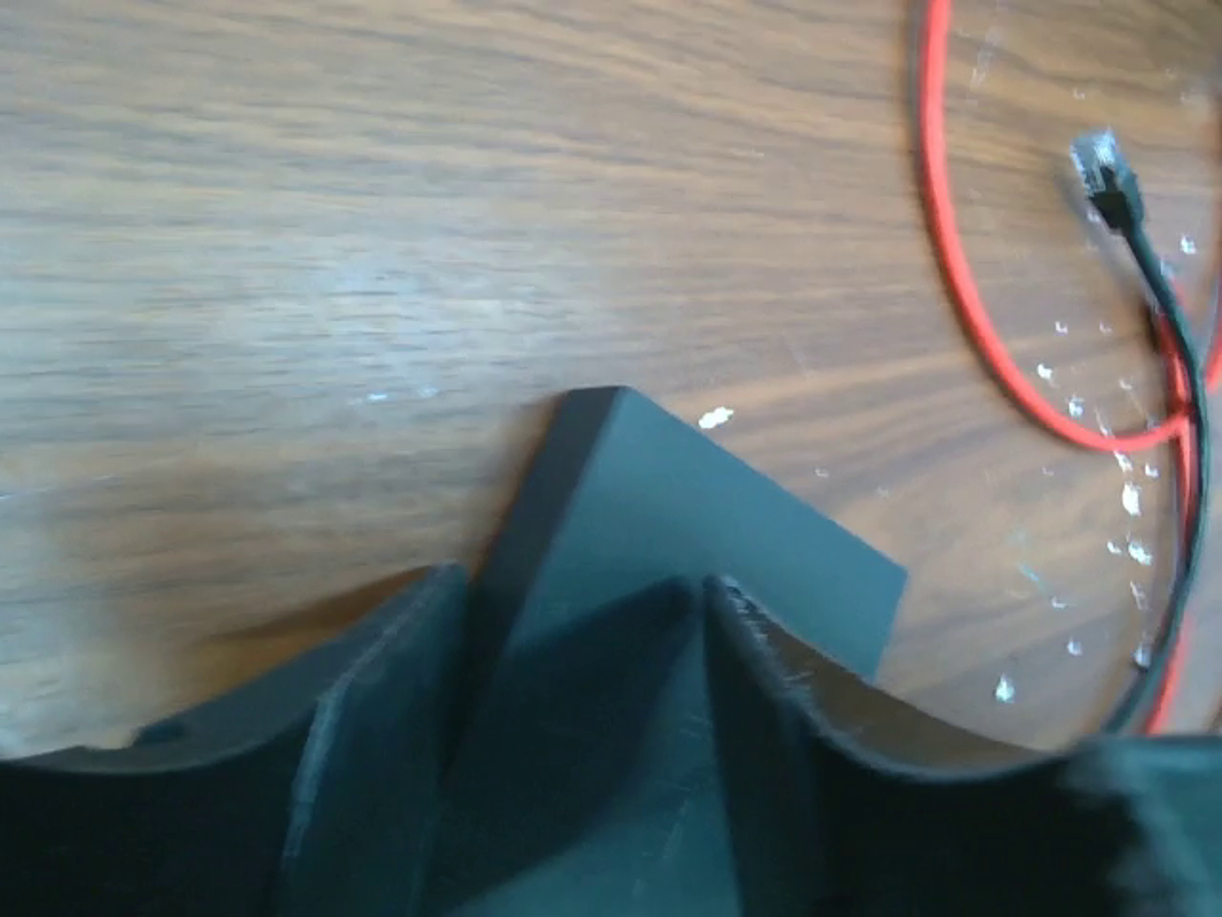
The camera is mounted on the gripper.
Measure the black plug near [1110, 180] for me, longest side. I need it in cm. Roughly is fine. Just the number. 4
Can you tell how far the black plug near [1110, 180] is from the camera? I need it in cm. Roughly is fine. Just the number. 27
